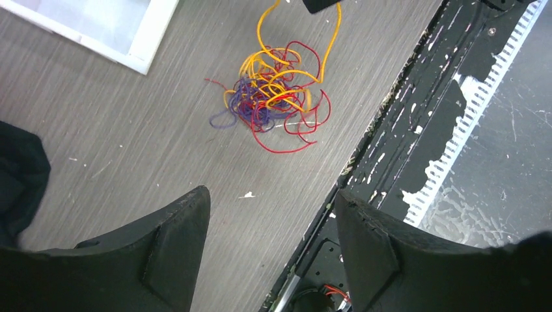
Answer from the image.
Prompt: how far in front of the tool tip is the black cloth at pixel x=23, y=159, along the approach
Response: About 14.8 cm.

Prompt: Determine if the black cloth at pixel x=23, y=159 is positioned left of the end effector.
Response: Yes.

